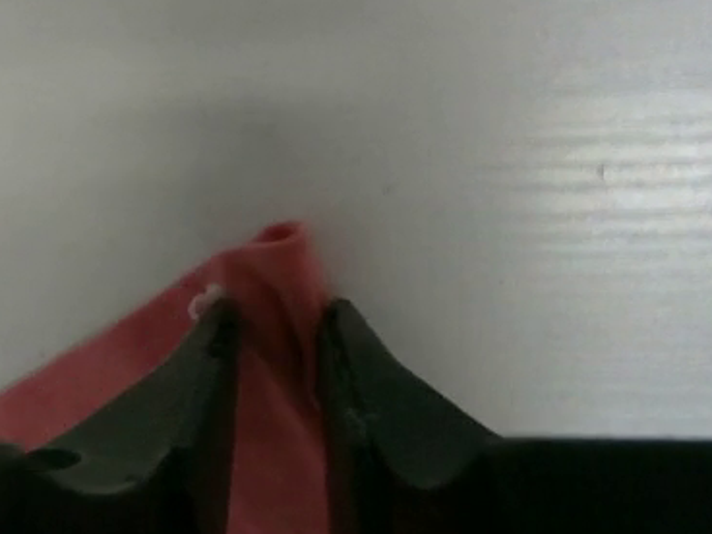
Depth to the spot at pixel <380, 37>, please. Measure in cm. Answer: 14.9 cm
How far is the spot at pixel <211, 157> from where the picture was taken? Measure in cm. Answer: 15.5 cm
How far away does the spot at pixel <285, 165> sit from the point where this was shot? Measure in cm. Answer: 15.4 cm
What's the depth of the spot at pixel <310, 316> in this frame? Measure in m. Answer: 0.149 m
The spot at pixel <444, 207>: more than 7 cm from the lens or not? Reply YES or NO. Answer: YES
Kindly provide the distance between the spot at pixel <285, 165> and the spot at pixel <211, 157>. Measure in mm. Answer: 16 mm
